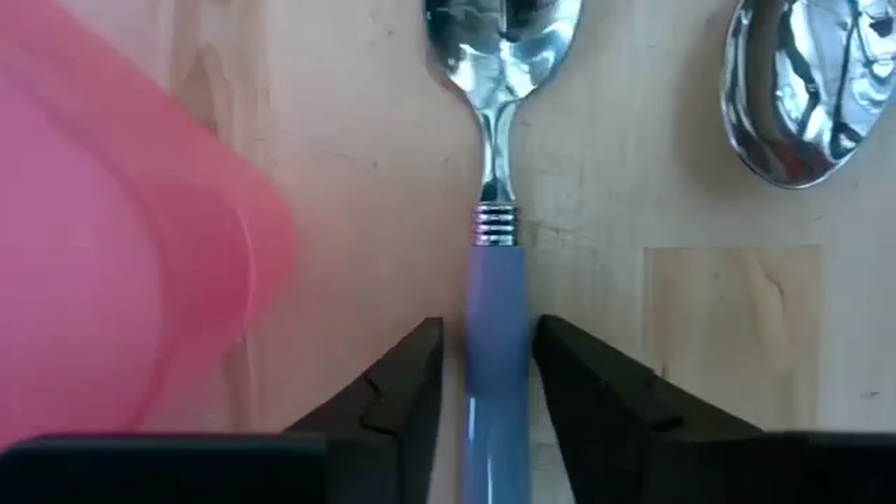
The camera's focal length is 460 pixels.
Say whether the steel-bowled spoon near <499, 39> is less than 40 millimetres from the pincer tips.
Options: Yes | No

No

